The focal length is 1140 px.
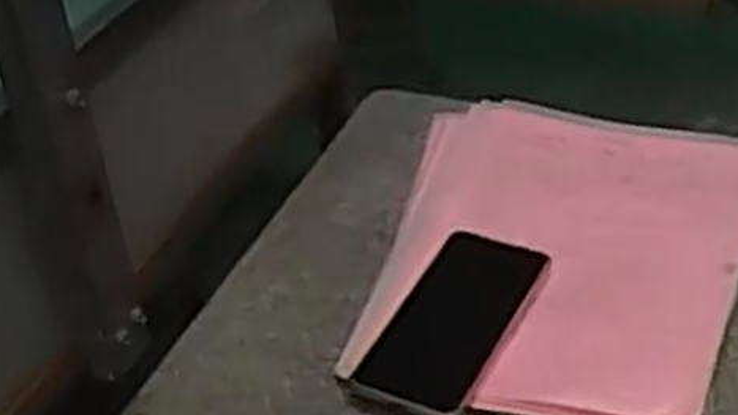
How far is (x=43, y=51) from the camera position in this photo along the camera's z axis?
0.579 m

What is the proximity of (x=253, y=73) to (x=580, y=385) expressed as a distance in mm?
338

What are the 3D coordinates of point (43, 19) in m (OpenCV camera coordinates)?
(-0.163, -0.094, 0.572)

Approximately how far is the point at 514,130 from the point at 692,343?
0.928ft

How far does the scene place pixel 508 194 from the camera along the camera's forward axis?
84.8cm

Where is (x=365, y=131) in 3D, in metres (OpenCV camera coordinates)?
(-0.003, -0.067, 1.015)

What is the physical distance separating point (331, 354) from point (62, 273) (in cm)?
21.2

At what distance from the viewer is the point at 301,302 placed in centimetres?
81.7

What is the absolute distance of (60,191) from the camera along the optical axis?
0.617 meters

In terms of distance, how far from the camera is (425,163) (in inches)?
36.47

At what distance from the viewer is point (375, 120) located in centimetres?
102.1

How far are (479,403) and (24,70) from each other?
0.342 meters

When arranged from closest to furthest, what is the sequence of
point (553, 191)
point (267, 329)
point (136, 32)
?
point (136, 32) → point (267, 329) → point (553, 191)

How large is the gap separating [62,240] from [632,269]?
391 millimetres

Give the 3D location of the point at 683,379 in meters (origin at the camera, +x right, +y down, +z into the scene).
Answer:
(0.191, 0.105, 0.695)

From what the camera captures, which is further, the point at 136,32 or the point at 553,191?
the point at 553,191

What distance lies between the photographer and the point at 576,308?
0.780 m

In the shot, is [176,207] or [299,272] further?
[299,272]

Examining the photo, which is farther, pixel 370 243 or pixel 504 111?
pixel 504 111

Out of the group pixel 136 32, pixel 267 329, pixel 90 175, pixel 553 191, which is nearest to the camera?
pixel 90 175

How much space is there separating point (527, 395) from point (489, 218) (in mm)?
162

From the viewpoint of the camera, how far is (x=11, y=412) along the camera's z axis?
2.062 feet

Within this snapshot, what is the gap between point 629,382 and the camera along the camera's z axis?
70.1 cm
